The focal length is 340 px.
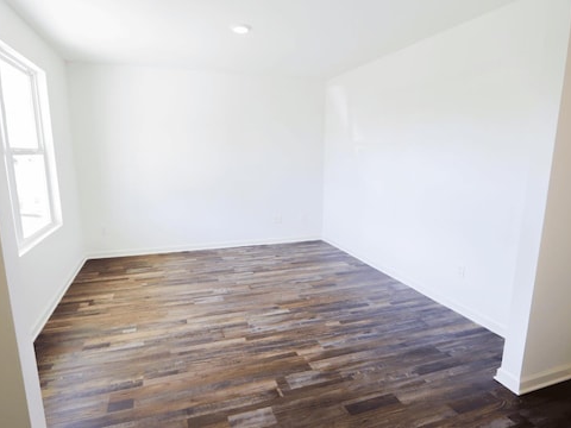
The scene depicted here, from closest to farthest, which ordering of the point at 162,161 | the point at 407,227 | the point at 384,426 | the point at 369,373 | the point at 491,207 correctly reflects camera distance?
the point at 384,426, the point at 369,373, the point at 491,207, the point at 407,227, the point at 162,161

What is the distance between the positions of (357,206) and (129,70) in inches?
132

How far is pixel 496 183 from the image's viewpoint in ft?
8.61

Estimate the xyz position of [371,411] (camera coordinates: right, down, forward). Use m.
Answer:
(0.47, 1.09, 1.88)

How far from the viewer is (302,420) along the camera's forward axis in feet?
5.97

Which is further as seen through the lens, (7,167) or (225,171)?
(225,171)

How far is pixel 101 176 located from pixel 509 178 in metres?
4.40

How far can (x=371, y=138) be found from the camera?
409 cm

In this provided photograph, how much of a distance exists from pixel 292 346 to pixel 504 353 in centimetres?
137

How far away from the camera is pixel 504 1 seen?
2.40 m

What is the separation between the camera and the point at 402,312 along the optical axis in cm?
306

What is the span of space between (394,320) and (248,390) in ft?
4.75

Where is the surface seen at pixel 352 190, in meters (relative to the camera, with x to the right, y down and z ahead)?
(0.90, -0.31, 4.57)

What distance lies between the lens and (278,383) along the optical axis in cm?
210

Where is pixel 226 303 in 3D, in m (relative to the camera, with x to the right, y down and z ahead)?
(-0.55, 0.84, 3.19)

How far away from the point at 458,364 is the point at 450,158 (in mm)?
1690

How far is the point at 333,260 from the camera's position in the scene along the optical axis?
4460 mm

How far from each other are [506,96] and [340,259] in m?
2.63

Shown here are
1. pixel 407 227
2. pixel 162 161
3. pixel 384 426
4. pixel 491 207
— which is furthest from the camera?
pixel 162 161

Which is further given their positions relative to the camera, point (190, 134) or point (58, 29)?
point (190, 134)

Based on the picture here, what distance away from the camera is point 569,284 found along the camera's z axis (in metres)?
2.04

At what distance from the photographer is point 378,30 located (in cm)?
292

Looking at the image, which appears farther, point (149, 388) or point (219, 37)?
point (219, 37)
